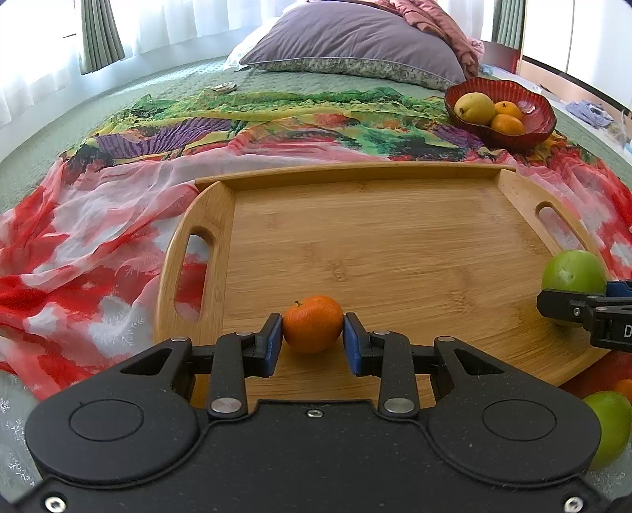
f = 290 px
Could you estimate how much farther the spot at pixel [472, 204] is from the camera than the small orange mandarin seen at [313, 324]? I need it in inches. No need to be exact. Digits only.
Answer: 5
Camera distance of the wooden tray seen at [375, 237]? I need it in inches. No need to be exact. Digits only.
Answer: 9
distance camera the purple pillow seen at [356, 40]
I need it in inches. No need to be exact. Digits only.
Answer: 26
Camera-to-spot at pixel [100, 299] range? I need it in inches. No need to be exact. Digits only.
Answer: 8
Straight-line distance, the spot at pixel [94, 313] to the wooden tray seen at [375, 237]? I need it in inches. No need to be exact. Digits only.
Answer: 9
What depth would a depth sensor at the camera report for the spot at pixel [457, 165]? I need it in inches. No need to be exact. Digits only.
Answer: 12
